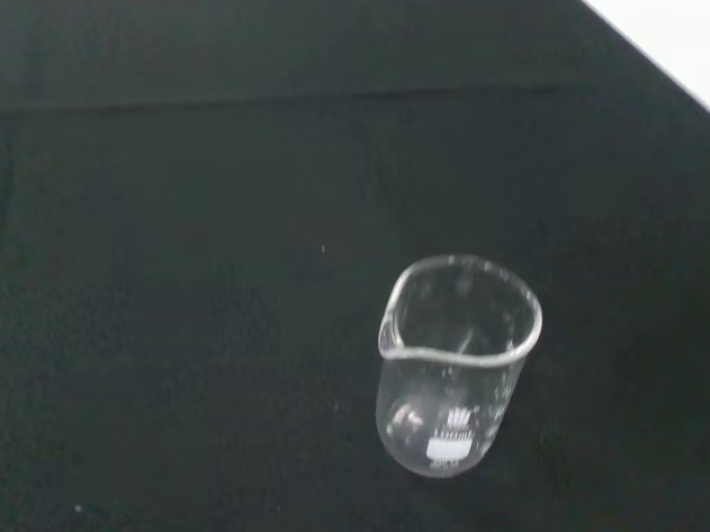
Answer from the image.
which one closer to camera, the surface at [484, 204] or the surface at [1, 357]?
The surface at [1, 357]
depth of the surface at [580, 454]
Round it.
12 inches
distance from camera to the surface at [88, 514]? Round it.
10 inches
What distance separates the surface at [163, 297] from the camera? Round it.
13 inches
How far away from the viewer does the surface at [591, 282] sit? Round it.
15 inches
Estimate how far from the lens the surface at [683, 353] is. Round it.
13 inches
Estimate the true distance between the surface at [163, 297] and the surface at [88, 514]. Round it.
4 inches
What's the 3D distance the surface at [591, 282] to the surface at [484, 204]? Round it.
3 inches
